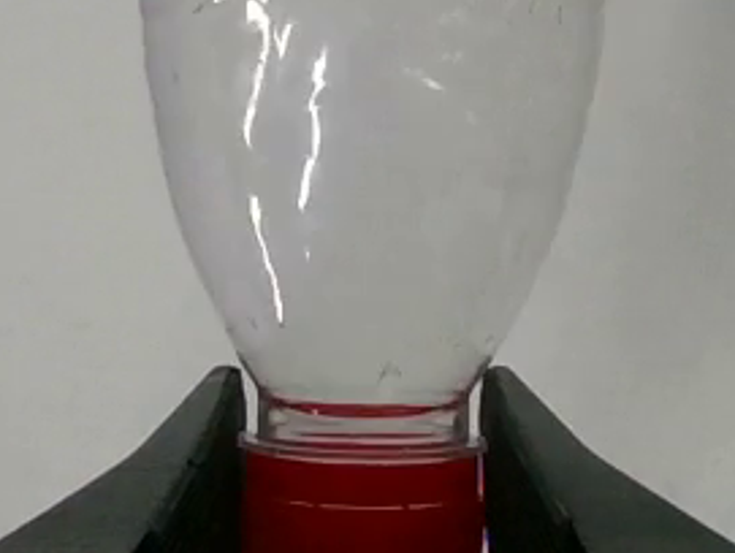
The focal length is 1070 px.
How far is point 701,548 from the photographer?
0.086m

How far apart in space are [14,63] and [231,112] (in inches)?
15.93

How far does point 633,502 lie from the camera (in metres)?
0.098

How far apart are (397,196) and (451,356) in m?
0.020

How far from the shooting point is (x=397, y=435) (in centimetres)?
12.1

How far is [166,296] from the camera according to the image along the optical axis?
0.428 meters

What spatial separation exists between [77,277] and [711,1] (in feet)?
1.025

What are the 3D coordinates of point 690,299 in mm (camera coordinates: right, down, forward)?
(81, 6, 268)

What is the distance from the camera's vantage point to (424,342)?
0.118 meters

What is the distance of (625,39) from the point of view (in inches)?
10.60

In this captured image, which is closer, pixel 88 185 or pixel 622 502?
pixel 622 502

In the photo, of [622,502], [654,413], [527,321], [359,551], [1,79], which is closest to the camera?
[622,502]

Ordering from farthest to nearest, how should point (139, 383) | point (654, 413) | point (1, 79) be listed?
point (1, 79), point (139, 383), point (654, 413)

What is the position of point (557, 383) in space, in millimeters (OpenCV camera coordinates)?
(53, 30, 301)

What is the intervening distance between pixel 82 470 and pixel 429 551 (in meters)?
0.404

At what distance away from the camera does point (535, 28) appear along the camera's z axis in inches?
4.43

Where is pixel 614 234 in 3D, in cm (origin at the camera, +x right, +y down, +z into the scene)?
(6.5, -1.1, 28.0)

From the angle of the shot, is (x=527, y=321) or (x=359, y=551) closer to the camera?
(x=359, y=551)

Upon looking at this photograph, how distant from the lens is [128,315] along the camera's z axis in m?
0.449

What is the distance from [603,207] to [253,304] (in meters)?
0.180

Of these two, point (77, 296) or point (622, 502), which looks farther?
point (77, 296)

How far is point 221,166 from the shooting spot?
11.5 centimetres
